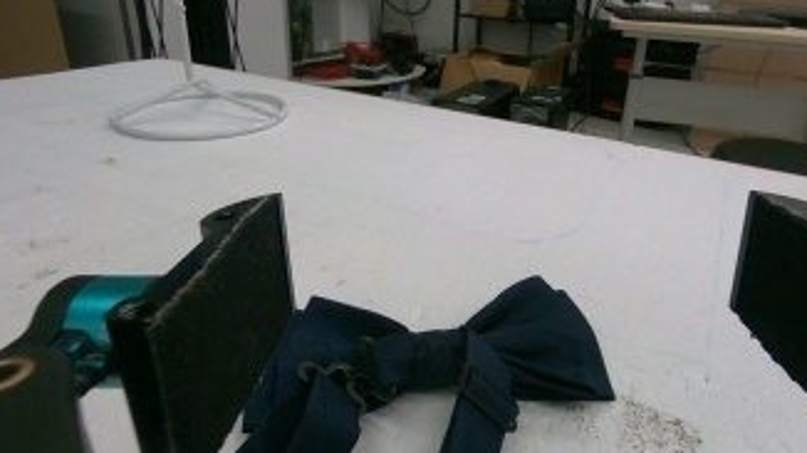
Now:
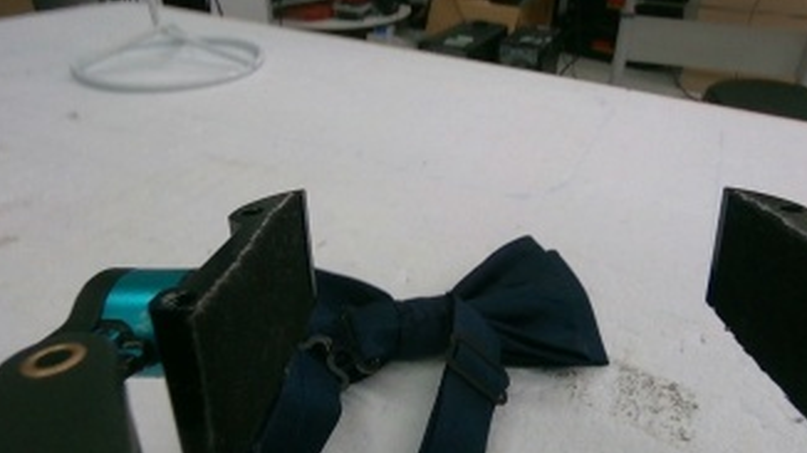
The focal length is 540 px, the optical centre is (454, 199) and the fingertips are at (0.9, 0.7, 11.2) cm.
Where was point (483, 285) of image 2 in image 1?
[495, 321]
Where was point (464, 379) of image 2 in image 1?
[475, 406]
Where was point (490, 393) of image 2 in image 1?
[500, 420]
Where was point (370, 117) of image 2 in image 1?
[387, 166]
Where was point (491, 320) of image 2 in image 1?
[502, 353]
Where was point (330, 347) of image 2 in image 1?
[349, 374]
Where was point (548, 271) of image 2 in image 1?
[556, 309]
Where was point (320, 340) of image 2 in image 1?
[340, 367]
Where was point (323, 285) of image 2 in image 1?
[340, 315]
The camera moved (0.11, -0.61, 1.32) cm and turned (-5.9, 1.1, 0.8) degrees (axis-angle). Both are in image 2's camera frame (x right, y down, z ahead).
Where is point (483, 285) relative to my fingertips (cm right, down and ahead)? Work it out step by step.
Match in image 1: (495, 321)
Lens distortion: small
With the camera's turn undone = (495, 321) rotated by (5.9, -1.1, -0.8) degrees = (485, 263)
Disparity in y = 263 − 285 = -22 px
Pixels from centre = 263 − 199 = 64 px
Depth = (focal length × move down − pixels from centre × move ahead) / disparity = (540 × (-0.61) − 64 × 1.32) / (-22) = (-329.4 − 84.48) / (-22) = -413.88 / (-22) = 18.8 cm
Right of the camera = (x − centre x) × depth / focal length = (483 − 454) × 18.8 / 540 = 1.0 cm
Down from the camera = (y − centre y) × depth / focal length = (285 − 199) × 18.8 / 540 = 3.0 cm
Offset = (right, down, depth) − fingertips = (1.0, 3.0, 18.8) − (0.9, 0.7, 11.2) = (0.1, 2.3, 7.6) cm
Between the fingers? no
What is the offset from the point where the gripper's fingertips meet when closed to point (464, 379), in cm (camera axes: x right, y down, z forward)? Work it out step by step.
Match in image 1: (475, 406)
Lens distortion: small
With the camera's turn undone = (475, 406) rotated by (5.9, -1.1, -0.8) degrees = (467, 344)
Disparity in y = 344 − 379 = -35 px
Pixels from centre = 344 − 199 = 145 px
Depth = (focal length × move down − pixels from centre × move ahead) / disparity = (540 × (-0.61) − 145 × 1.32) / (-35) = (-329.4 − 191.4) / (-35) = -520.8 / (-35) = 14.9 cm
Right of the camera = (x − centre x) × depth / focal length = (464 − 454) × 14.9 / 540 = 0.3 cm
Down from the camera = (y − centre y) × depth / focal length = (379 − 199) × 14.9 / 540 = 5.0 cm
Offset = (right, down, depth) − fingertips = (0.3, 5.0, 14.9) − (0.9, 0.7, 11.2) = (-0.6, 4.3, 3.7) cm
Between the fingers? no
